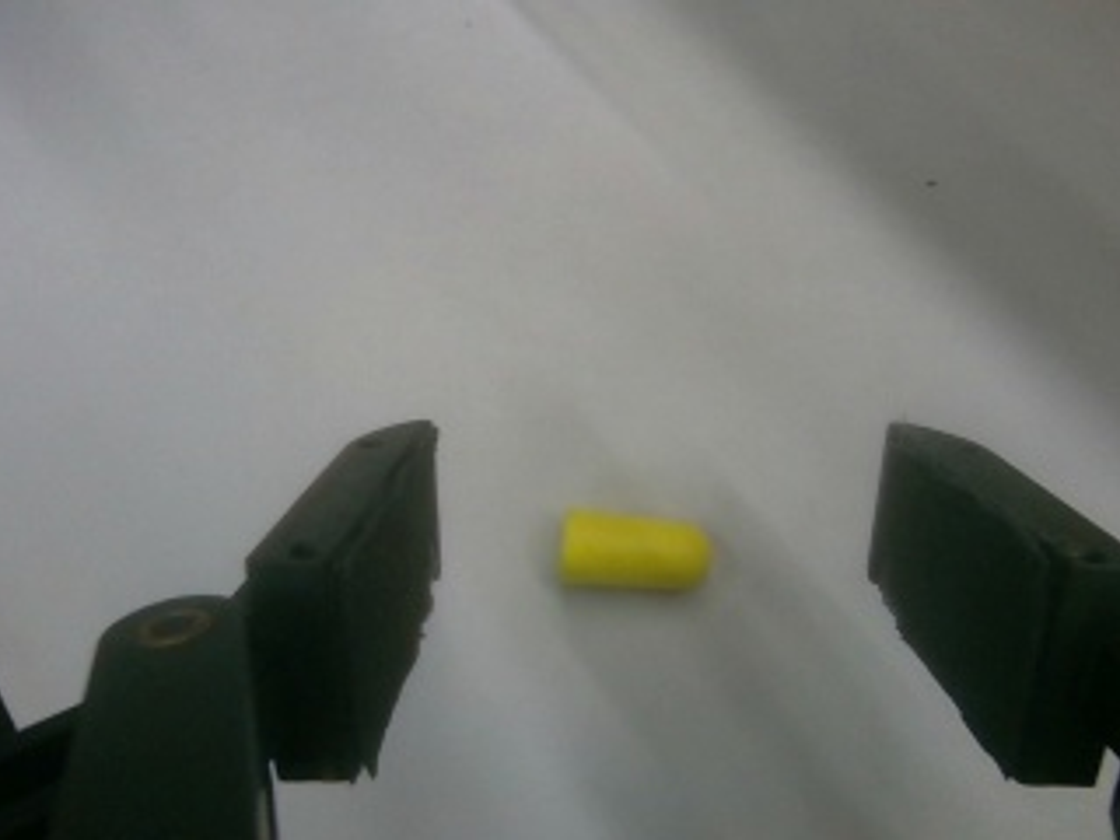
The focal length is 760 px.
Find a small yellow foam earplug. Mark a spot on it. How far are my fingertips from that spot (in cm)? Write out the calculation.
Where the fingertips would meet: pixel (646, 464), depth ≈ 11.2 cm
Small yellow foam earplug: pixel (631, 551), depth ≈ 12.1 cm
Forward = object depth − fingertip depth = 12.1 − 11.2 = 0.9 cm
Right of the fingertips ≈ -0.2 cm
Down from the fingertips ≈ 1.4 cm
Distance = √(forward² + right² + down²) = √(0.9² + (-0.2)² + 1.4²) = 1.7 cm
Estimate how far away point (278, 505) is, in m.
0.138
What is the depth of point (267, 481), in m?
0.140
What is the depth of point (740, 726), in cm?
12.5
